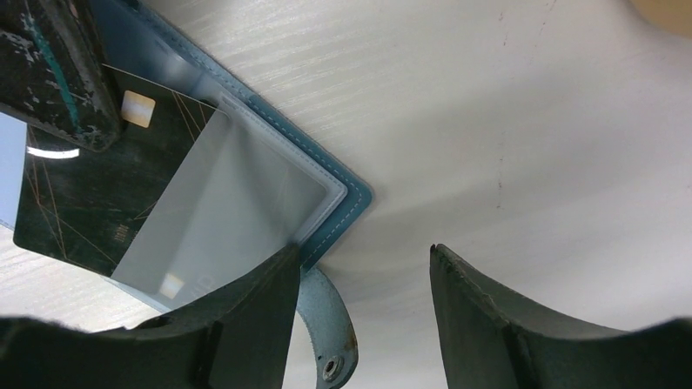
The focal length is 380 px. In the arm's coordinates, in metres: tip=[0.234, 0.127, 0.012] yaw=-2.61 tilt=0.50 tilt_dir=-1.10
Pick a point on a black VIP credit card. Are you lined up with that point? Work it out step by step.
Black VIP credit card: at (90, 191)
Spot straight below the gripper: (362, 242)
Offset right in the picture ~ -0.097 m
Offset up in the picture ~ 0.027 m
Picture right, in the arm's axes = (cos(yaw), sin(yaw)) = (cos(-2.61), sin(-2.61)) = (-0.862, -0.507)
Picture up, in the arm's axes = (-sin(yaw), cos(yaw)) = (0.507, -0.862)
Move = offset right * picture right + offset up * picture up = -0.097 * (-0.862, -0.507) + 0.027 * (0.507, -0.862) = (0.097, 0.026) m
Target = tip + move = (0.234, 0.127) + (0.097, 0.026) = (0.331, 0.153) m
Distance to move = sqrt(0.097**2 + 0.026**2) = 0.100 m
Lined up (within 0.02 m)? 0.100 >= 0.02, so no
